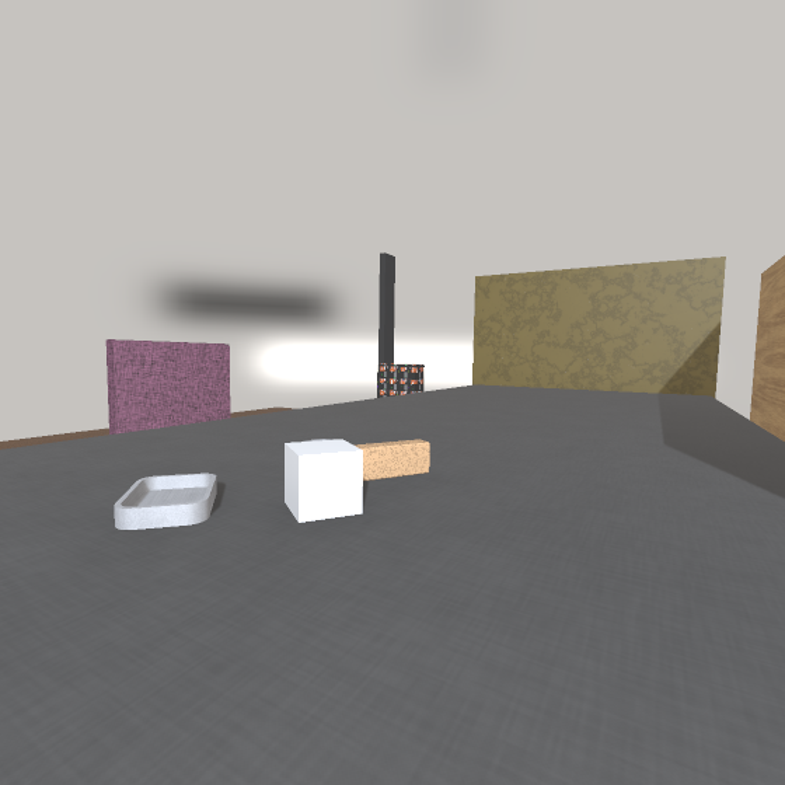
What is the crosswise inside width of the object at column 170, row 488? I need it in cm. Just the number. 4.5
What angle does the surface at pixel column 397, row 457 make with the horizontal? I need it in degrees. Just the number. 90
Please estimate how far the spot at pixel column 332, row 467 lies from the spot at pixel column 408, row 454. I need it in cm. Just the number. 11.6
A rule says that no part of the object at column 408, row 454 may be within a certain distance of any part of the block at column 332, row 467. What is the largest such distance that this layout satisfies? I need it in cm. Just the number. 3.0
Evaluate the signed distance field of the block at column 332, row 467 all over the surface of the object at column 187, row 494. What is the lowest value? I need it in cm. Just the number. 4.7
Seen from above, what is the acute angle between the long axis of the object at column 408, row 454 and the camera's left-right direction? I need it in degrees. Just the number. 28
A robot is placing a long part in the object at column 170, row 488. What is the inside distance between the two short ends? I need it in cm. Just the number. 6.6
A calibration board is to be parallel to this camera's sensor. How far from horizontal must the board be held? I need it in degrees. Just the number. 85
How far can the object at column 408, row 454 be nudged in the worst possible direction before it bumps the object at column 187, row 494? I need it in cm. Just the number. 9.7
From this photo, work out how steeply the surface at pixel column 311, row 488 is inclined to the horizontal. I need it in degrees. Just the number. 90
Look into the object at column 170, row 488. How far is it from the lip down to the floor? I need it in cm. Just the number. 1.0
